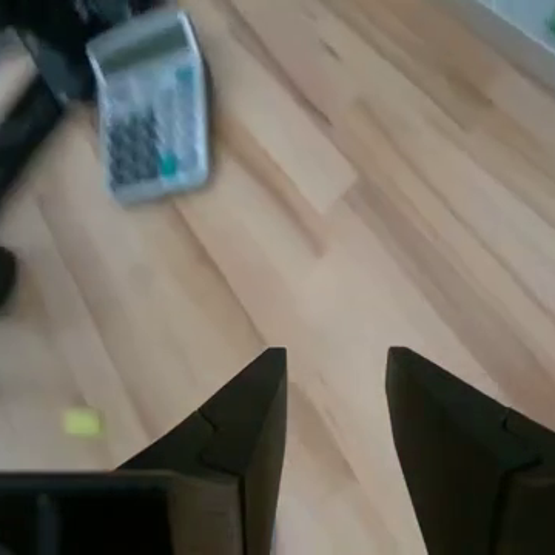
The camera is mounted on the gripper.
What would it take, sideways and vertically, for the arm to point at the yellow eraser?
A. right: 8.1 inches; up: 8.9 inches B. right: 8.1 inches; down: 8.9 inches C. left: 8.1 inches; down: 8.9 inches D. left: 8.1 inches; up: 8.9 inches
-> C
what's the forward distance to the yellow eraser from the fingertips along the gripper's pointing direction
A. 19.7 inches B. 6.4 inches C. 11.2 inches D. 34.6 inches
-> C
